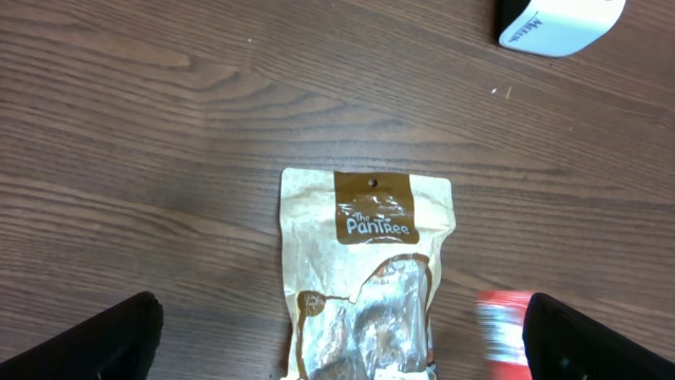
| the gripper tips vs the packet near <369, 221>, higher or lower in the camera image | lower |
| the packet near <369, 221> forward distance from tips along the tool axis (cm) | 18.0 |
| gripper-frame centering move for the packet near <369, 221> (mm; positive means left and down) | (-26, 79) |
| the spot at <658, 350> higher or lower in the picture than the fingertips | lower |
